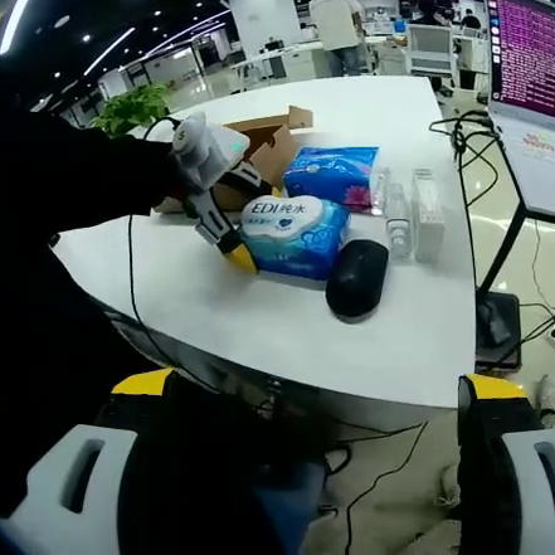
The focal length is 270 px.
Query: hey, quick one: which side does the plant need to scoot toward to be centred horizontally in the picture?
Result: right
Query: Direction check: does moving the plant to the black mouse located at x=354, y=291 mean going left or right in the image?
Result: right
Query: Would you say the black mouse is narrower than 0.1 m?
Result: yep
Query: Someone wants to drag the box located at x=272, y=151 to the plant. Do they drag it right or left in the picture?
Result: left
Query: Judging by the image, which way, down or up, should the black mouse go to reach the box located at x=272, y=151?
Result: up
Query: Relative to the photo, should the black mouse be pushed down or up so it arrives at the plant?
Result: up
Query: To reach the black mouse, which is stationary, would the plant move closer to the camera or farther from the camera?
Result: closer
